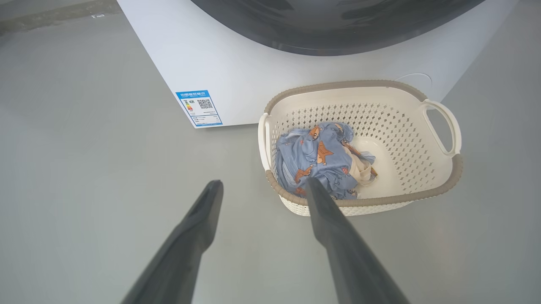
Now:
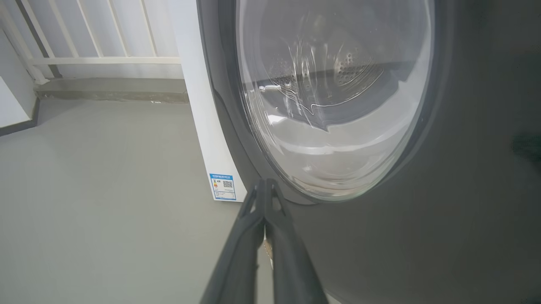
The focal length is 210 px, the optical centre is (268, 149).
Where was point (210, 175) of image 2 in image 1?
[178, 95]
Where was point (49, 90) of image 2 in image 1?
out of view
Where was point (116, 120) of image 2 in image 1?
[56, 50]
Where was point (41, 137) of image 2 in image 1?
out of view
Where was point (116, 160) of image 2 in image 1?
[66, 99]
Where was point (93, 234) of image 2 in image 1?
[60, 191]
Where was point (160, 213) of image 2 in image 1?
[133, 153]
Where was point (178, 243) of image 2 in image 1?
[163, 185]
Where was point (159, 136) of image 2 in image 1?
[112, 59]
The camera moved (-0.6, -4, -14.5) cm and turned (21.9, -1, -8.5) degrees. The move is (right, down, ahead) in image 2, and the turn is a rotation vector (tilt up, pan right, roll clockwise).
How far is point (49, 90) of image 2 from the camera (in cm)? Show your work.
Match in image 1: out of view, so can't triangulate
Depth ≈ 121.9 cm
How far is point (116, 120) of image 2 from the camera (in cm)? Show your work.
Match in image 1: (56, 50)
Lens distortion: too large to triangulate
Depth ≈ 106.2 cm
